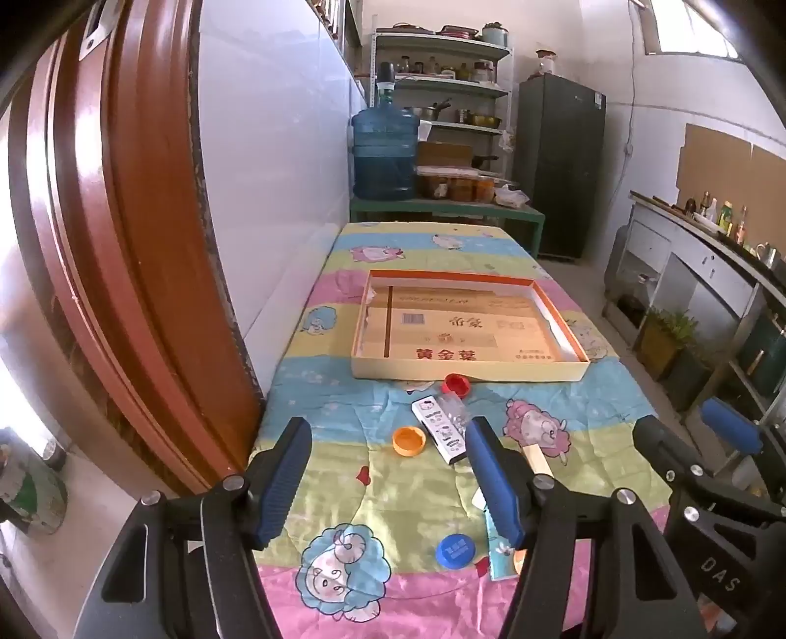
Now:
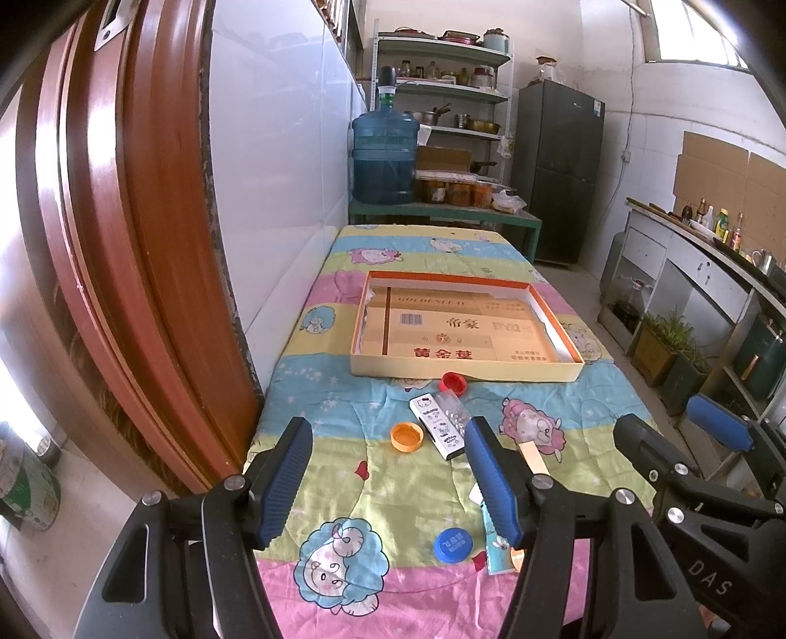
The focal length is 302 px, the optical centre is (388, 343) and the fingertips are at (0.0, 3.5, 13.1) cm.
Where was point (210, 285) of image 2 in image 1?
[206, 290]
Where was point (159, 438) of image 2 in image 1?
[160, 443]
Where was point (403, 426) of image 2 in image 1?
[405, 430]
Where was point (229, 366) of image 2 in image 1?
[228, 372]
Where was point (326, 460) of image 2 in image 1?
[328, 466]
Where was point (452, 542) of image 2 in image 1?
[455, 548]
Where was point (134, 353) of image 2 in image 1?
[131, 361]
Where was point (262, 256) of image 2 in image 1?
[261, 256]
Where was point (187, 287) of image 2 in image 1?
[181, 294]
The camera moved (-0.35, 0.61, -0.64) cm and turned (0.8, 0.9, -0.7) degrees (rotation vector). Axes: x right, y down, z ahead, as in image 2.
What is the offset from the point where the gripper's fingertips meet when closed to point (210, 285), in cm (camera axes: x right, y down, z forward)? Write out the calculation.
In image 1: (206, 290)
Lens distortion: too large to triangulate
Depth ≈ 21.5 cm
Right of the camera ≈ -14.7 cm
Down from the camera ≈ -4.8 cm
Offset = (right, down, depth) - fingertips = (-14.7, -4.8, 21.5) - (0.0, 3.5, 13.1) = (-14.7, -8.3, 8.4) cm
Would the fingertips close on that exact spot? no
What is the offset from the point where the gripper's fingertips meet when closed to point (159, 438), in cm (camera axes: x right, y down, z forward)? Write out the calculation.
In image 1: (160, 443)
Lens distortion: too large to triangulate
Depth ≈ 23.3 cm
Right of the camera ≈ -23.5 cm
Down from the camera ≈ 9.7 cm
Offset = (right, down, depth) - fingertips = (-23.5, 9.7, 23.3) - (0.0, 3.5, 13.1) = (-23.5, 6.2, 10.2) cm
Would the fingertips close on that exact spot? no
